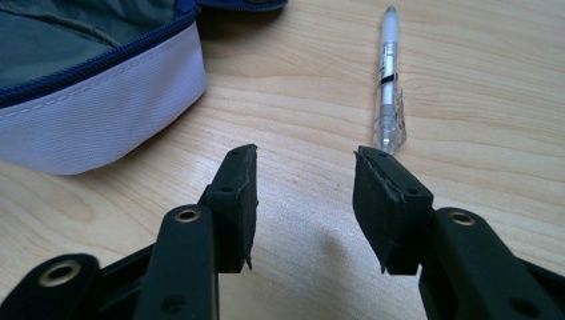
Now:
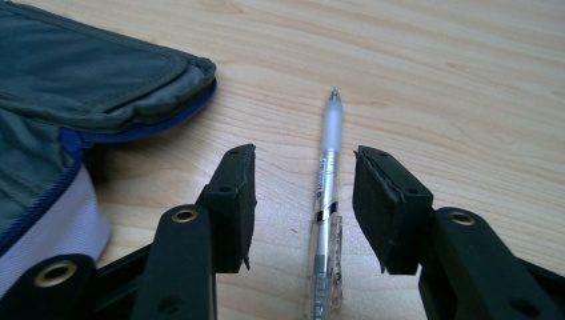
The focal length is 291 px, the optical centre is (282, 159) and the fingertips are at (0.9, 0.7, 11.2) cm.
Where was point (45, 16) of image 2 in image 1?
out of view
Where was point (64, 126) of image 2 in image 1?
out of view
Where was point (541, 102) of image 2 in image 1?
out of view
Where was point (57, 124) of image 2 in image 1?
out of view
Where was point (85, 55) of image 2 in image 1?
out of view
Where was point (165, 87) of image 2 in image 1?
out of view
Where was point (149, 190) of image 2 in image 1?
[235, 65]
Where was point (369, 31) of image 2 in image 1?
out of view
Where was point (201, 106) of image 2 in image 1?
[280, 5]
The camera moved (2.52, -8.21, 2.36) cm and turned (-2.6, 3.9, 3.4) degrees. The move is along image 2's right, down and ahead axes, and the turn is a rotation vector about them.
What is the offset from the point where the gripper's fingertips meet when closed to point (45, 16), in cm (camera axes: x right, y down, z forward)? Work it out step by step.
Match in image 1: out of view, so can't triangulate
Estimated depth ≈ 21.3 cm
Right of the camera ≈ -17.5 cm
Down from the camera ≈ -10.6 cm
Offset = (right, down, depth) − fingertips = (-17.5, -10.6, 21.3) − (0.9, 0.7, 11.2) = (-18.4, -11.3, 10.1) cm
Between the fingers? no
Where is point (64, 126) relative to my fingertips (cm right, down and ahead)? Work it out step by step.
Match in image 1: out of view, so can't triangulate
Estimated depth ≈ 12.8 cm
Right of the camera = (x − centre x) × depth ÷ focal length = (64 − 282) × 12.8 ÷ 291 = -9.6 cm
Down from the camera = (y − centre y) × depth ÷ focal length = (126 − 159) × 12.8 ÷ 291 = -1.5 cm
Offset = (right, down, depth) − fingertips = (-9.6, -1.5, 12.8) − (0.9, 0.7, 11.2) = (-10.5, -2.2, 1.6) cm
Between the fingers? no
